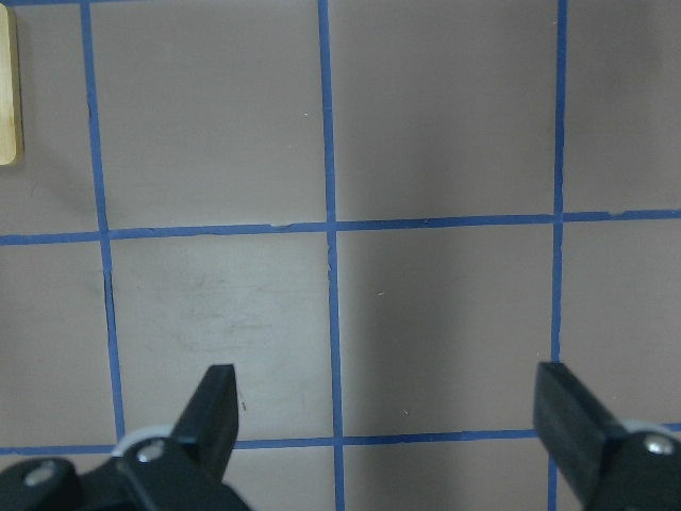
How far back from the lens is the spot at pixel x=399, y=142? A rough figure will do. 512 mm
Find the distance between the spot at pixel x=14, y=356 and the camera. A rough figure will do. 533 mm
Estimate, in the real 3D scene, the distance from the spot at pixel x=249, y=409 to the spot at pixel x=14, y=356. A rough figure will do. 258 mm
